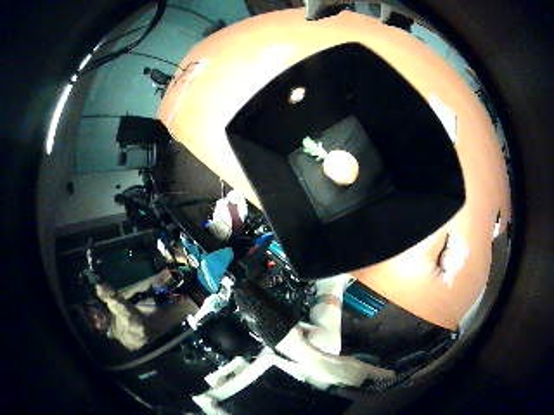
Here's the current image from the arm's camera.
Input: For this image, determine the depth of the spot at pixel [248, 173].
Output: around 7.8 in
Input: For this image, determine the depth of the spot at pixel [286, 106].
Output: around 8.8 in
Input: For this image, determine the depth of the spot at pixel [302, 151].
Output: around 16.3 in
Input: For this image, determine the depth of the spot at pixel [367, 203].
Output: around 13.5 in
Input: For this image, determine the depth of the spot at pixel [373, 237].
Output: around 6.9 in
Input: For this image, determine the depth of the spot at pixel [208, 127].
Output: around 24.6 in
